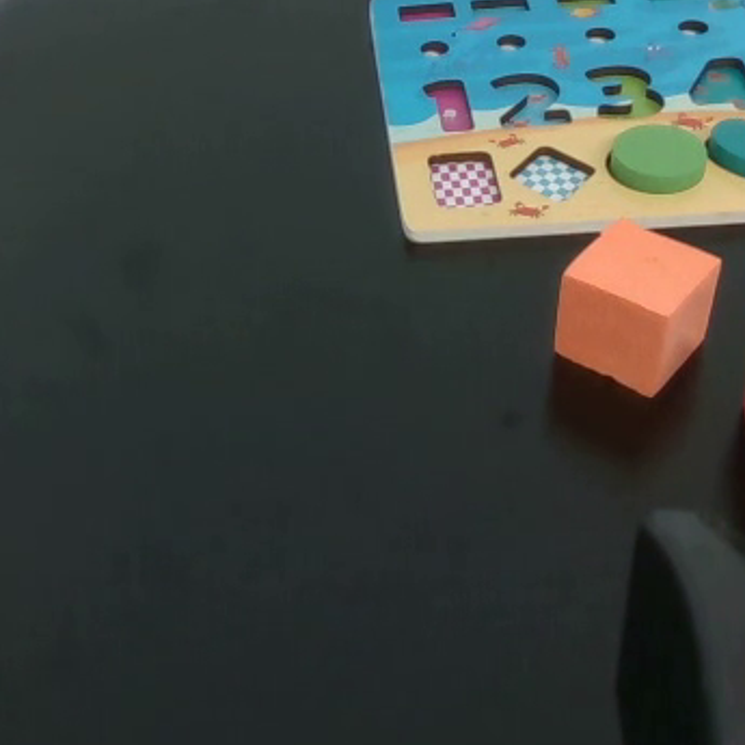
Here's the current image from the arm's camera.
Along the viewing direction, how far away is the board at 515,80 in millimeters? ~555 millimetres
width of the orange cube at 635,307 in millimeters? ~48 millimetres
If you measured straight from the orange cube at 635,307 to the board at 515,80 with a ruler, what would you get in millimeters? ~185 millimetres
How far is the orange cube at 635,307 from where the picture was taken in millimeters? ~395 millimetres
